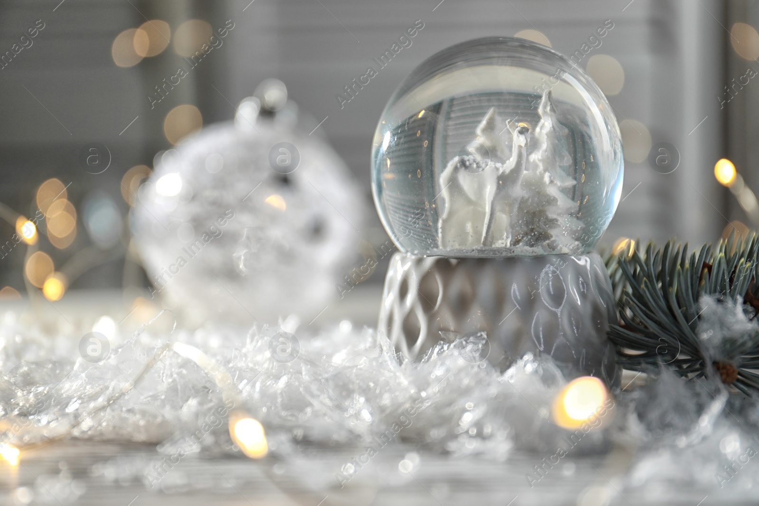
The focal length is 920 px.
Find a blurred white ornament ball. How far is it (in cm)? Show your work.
Location: (250, 218)
Edges: (163, 298), (327, 145)
Apparent span = sqrt((327 - 163)^2 + (298 - 145)^2) = 224 px
Actual span: about 8.9 cm
Distance = focal length * actual span / apparent span = 920 * 8.9 / 224 = 36.6 cm
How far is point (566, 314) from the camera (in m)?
0.217
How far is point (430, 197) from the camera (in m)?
0.229
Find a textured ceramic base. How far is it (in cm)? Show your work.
Location: (505, 308)
Edges: (383, 294), (615, 319)
Apparent span = sqrt((615 - 383)^2 + (319 - 294)^2) = 233 px
Actual span: about 5.6 cm
Distance = focal length * actual span / apparent span = 920 * 5.6 / 233 = 22.1 cm
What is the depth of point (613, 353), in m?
0.222
